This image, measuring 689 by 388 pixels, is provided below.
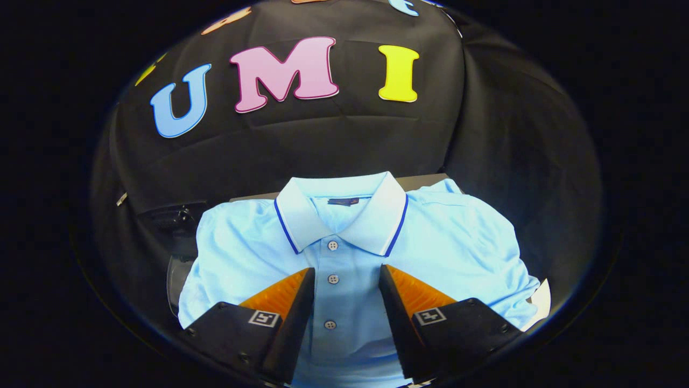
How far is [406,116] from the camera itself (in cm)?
59.4

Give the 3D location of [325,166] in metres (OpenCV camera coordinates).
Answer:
(-0.092, -0.158, 0.687)

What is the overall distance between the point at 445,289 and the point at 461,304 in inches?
3.02

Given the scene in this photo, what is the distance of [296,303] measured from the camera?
0.085 metres

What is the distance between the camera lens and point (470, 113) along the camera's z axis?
54.3 cm

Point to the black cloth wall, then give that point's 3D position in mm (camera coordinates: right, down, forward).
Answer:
(323, 145), at (-94, -238, 624)

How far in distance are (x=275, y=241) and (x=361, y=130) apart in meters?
0.574

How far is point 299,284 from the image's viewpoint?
4.35 inches

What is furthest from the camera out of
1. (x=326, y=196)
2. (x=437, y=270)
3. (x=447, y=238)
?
(x=326, y=196)

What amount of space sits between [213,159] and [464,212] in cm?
78.2

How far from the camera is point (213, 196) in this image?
2.058 feet

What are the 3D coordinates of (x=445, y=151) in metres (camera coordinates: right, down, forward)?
(0.481, -0.281, 0.743)

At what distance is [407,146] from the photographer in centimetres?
69.7

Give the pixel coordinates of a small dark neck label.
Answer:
[343, 201]

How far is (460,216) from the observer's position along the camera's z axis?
0.194 m

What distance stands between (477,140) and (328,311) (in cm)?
85.7

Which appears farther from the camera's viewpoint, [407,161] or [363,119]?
[407,161]

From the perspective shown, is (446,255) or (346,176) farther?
(346,176)

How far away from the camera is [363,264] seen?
0.156m
